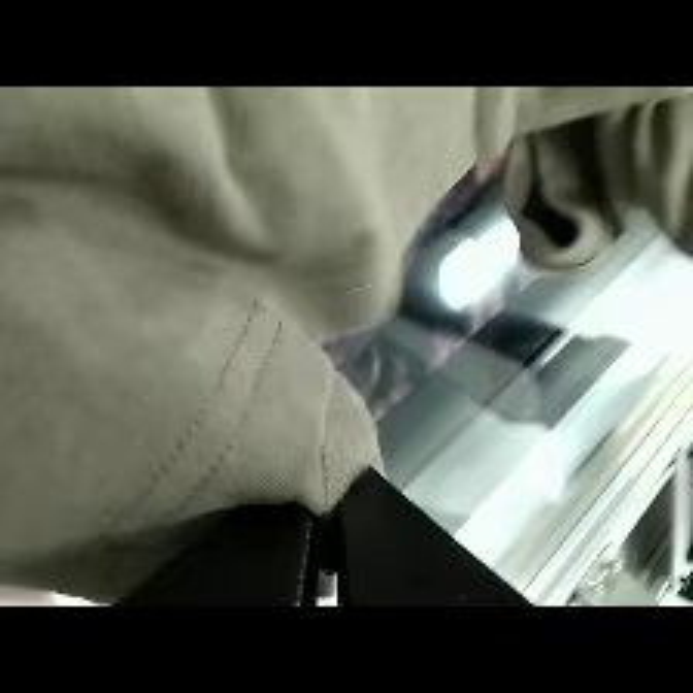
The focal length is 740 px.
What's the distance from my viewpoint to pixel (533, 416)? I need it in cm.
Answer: 40.3 cm
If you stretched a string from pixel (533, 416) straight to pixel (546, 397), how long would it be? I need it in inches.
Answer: 0.6 in
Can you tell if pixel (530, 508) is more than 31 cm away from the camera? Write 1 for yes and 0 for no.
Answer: 1
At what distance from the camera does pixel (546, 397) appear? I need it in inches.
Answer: 16.1 in
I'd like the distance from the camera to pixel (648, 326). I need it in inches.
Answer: 18.3 in
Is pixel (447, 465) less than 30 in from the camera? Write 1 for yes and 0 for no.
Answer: 1
